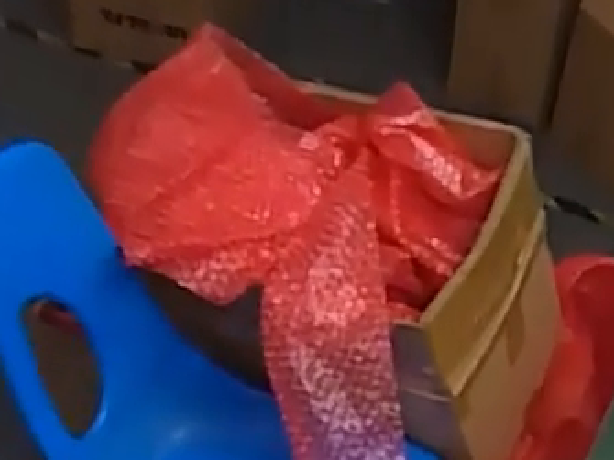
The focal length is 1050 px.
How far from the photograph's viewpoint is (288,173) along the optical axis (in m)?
1.111

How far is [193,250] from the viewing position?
1.035 meters

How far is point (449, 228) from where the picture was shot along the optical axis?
109.0cm

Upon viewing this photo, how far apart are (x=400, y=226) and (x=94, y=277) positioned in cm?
31.4

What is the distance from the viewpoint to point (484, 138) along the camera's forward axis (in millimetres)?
1068

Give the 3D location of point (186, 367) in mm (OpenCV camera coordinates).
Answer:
(-129, 150, 1153)

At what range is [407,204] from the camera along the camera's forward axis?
1114 millimetres

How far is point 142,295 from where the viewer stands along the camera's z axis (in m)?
1.142

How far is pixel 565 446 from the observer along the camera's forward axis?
1.114 m

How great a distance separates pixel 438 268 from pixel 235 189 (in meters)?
0.221

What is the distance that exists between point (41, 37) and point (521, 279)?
200.0cm

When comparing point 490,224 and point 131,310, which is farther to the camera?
point 131,310

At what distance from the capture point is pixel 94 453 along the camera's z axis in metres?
1.128

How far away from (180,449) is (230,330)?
169mm

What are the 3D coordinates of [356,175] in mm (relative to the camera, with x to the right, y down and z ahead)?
(52, -55, 1073)

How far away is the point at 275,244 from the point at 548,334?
0.360 m

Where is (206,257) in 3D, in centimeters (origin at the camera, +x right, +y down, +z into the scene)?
(-9.5, 2.8, 103.8)

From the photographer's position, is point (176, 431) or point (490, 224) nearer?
point (490, 224)

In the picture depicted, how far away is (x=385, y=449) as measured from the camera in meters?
0.963

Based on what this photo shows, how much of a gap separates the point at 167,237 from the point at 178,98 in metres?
0.194

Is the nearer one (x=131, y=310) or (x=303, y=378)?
(x=303, y=378)
